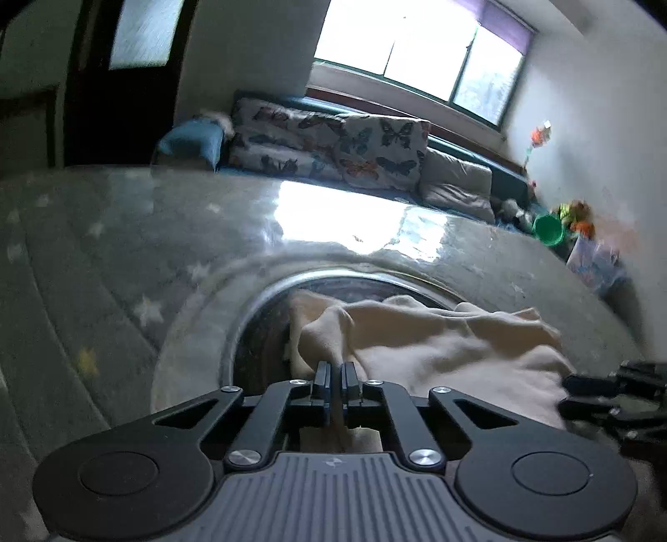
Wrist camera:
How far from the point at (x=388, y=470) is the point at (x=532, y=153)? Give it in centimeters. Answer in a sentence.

The distance is about 310.9 centimeters.

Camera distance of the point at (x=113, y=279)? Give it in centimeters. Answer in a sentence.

That's 20.2 centimeters.

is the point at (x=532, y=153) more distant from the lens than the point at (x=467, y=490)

yes

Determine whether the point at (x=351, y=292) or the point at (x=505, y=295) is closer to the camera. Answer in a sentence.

I'd say the point at (x=351, y=292).

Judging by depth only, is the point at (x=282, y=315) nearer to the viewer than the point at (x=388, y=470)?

no

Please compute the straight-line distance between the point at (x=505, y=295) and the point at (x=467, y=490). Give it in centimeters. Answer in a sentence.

I get 37.5 centimeters.

